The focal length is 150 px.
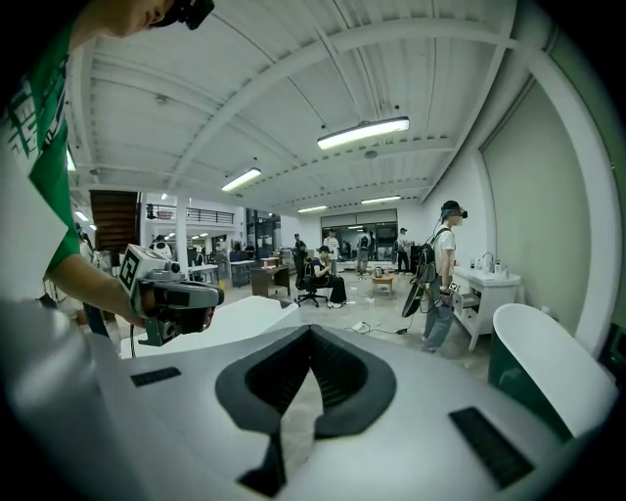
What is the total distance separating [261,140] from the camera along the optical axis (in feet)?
6.19

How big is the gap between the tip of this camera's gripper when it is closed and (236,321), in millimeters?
1372

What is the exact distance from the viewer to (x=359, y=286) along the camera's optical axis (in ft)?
12.60

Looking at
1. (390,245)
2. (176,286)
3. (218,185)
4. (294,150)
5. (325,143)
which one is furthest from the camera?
(390,245)

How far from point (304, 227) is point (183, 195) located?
3.73 m

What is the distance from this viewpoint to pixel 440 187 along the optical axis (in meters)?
2.87

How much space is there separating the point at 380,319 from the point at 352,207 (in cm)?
380.6

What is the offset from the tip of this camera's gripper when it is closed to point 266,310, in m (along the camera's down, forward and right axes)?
(0.505, 1.284, -0.451)

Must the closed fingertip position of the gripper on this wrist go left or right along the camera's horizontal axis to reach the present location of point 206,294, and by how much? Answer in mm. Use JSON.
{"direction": "left", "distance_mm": 138}

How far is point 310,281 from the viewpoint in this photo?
2771 mm

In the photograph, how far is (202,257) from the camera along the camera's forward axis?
139.33 inches

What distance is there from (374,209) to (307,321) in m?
4.15

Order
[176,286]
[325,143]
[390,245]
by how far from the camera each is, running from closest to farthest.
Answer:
[176,286] → [325,143] → [390,245]

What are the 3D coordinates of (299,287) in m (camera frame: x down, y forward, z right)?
(0.641, 2.866, -0.252)

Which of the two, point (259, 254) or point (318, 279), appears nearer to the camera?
point (318, 279)

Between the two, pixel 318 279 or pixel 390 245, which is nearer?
pixel 318 279

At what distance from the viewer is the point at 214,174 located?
269.9cm

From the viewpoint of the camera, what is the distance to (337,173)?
3.25 metres

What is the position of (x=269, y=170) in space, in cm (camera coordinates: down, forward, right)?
(-185.4, 295.4, -95.3)

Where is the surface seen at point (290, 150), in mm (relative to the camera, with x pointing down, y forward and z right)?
(-1820, 2259, -377)

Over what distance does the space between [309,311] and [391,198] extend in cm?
378.4

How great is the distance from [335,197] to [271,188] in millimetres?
2081

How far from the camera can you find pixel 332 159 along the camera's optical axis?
99.96 inches

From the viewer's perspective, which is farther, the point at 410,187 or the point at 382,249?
the point at 382,249

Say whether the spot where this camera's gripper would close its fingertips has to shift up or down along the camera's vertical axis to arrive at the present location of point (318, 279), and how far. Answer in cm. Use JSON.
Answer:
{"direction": "down", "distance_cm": 41.1}

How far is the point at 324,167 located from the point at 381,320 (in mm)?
2890

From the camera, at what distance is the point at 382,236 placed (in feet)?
15.32
